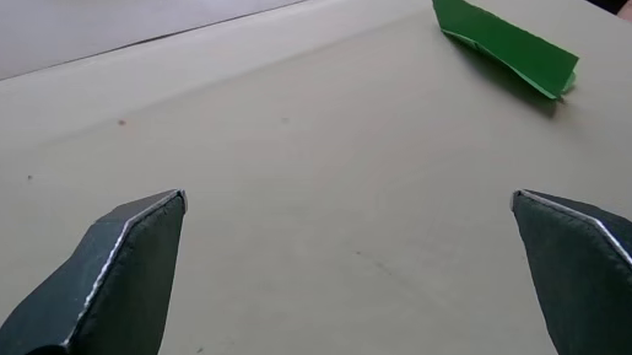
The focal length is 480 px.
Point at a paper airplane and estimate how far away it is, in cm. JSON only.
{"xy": [506, 43], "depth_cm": 37.4}
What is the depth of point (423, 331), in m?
0.207
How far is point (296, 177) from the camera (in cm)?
25.5
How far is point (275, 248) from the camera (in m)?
0.220
